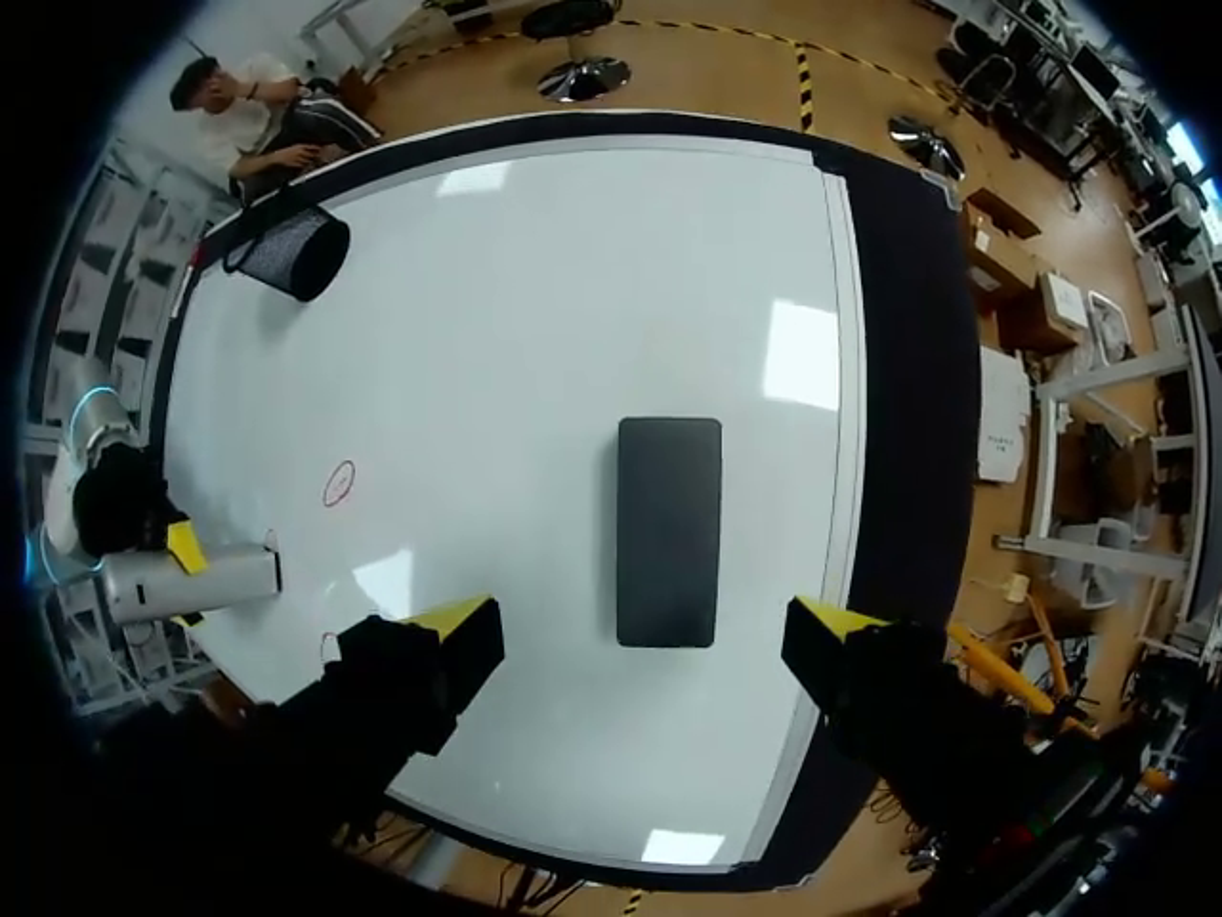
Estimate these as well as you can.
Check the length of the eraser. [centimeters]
~10.9 cm
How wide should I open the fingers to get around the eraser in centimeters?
~4.7 cm
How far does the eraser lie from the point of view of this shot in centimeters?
~18.2 cm
